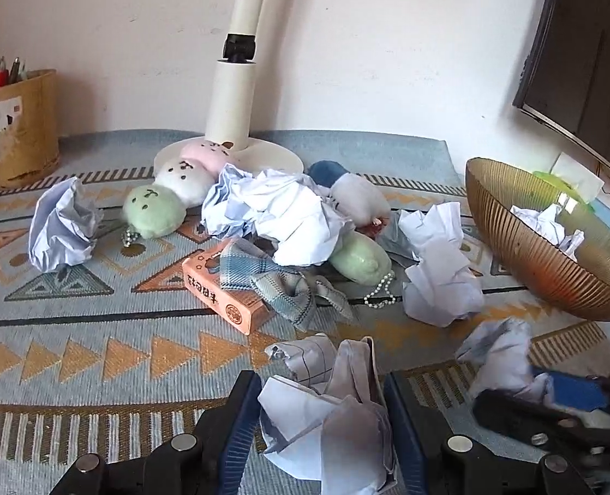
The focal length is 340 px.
Which one is farther, camera-wise: the crumpled paper ball at (332, 420) or the surface at (107, 44)?
the surface at (107, 44)
Which one is farther, camera-wise: the surface at (259, 47) or the tilted golden bowl at (542, 257)?
the surface at (259, 47)
Which one is farther, camera-wise: the surface at (256, 471) or the surface at (162, 67)?
the surface at (162, 67)
Which one is farther, camera-wise: the orange box at (228, 295) or the surface at (124, 163)?
the surface at (124, 163)
Which one is farther, camera-wise: the patterned blue rug at (51, 420) or the surface at (130, 131)?
the surface at (130, 131)
How far into the scene is the surface at (464, 465), counting from the camera?
5.7cm
